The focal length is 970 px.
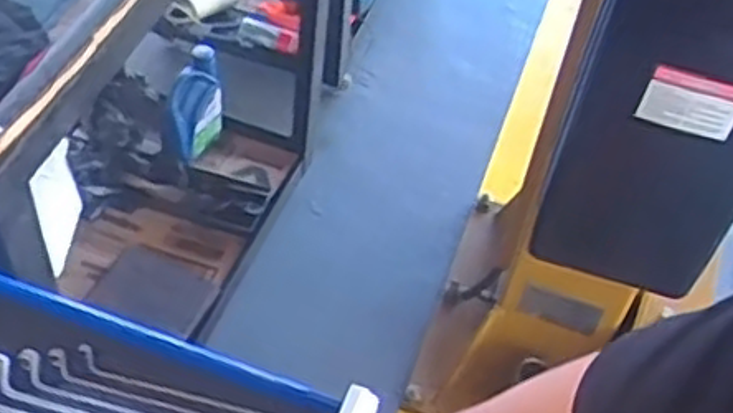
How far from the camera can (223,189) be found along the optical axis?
1693mm

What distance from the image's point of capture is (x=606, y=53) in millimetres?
800

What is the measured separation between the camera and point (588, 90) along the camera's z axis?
838 mm

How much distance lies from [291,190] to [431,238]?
0.286 m

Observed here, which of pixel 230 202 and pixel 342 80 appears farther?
pixel 342 80

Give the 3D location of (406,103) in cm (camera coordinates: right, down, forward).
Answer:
(8.3, -21.4, 202.8)

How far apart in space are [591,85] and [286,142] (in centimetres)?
103.2

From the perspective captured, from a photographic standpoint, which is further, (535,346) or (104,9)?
(535,346)

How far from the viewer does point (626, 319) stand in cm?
148.1

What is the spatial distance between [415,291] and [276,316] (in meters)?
0.267

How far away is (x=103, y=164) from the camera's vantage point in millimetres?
1689

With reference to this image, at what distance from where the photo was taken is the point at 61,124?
2.780 feet

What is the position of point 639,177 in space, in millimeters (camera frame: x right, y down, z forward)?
(245, -26, 887)

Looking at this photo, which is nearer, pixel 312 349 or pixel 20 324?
pixel 20 324

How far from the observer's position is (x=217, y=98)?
1.743 meters

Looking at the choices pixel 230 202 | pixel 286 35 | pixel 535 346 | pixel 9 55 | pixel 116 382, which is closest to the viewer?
pixel 116 382

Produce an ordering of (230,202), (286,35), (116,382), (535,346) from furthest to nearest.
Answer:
(286,35)
(230,202)
(535,346)
(116,382)

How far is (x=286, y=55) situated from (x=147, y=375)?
119.9 cm

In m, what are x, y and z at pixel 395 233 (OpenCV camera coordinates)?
(0.055, 0.052, 1.856)

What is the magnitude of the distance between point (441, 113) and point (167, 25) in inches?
23.15

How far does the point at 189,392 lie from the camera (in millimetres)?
716

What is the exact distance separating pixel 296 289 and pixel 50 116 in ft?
3.309

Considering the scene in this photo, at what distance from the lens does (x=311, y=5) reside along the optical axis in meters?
1.773
